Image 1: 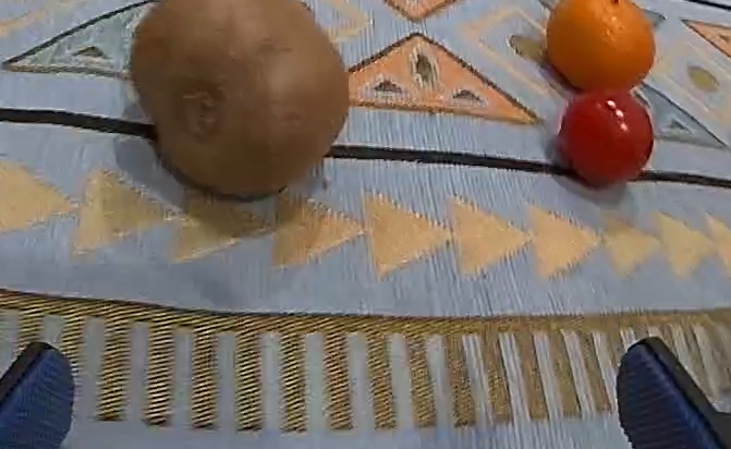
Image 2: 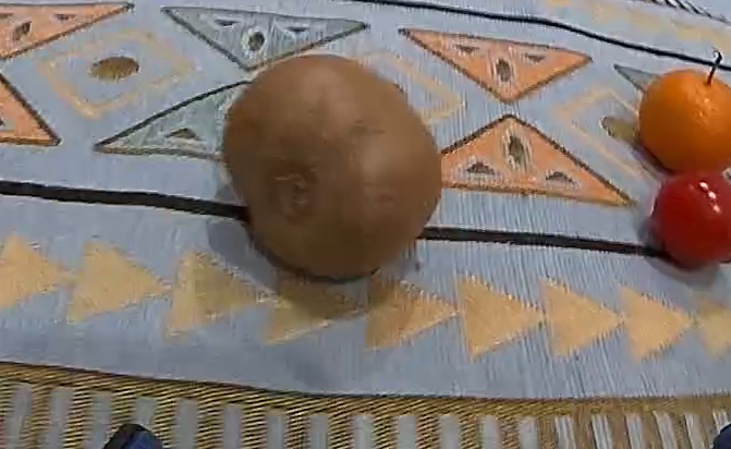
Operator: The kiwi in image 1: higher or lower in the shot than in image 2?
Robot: higher
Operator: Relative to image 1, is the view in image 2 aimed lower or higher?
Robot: higher
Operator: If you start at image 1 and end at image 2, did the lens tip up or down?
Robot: up
